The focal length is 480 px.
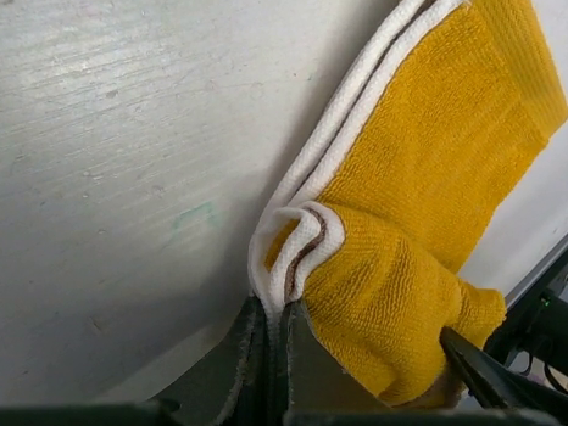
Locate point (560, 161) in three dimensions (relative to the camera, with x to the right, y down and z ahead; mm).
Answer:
(201, -38, 336)

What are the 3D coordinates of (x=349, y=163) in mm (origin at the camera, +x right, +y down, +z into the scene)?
(20, -15, 142)

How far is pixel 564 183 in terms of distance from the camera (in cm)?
37.6

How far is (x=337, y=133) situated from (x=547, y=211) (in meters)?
0.308

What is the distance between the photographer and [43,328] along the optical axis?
0.359 feet

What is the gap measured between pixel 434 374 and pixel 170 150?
128 millimetres

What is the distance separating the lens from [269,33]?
0.382 ft

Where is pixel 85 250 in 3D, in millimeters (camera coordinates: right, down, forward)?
(-45, 8, 109)

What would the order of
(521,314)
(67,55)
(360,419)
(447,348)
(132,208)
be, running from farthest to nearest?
(521,314)
(447,348)
(132,208)
(67,55)
(360,419)

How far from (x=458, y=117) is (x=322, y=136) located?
2.40 inches

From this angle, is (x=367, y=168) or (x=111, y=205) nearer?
(x=111, y=205)

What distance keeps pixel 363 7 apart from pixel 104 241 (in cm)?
9.4

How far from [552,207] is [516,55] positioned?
0.269 meters

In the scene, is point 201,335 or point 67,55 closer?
point 67,55

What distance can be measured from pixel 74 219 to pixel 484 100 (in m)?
0.141

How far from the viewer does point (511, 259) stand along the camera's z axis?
1.187ft

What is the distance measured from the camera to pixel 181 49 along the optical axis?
0.103 m

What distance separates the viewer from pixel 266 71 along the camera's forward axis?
121 millimetres

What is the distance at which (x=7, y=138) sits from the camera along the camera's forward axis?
8.8 centimetres

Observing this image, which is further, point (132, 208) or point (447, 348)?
point (447, 348)

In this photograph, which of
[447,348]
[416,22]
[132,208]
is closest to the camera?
[132,208]

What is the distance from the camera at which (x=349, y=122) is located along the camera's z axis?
0.137m

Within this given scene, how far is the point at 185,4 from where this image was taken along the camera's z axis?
9.9 centimetres
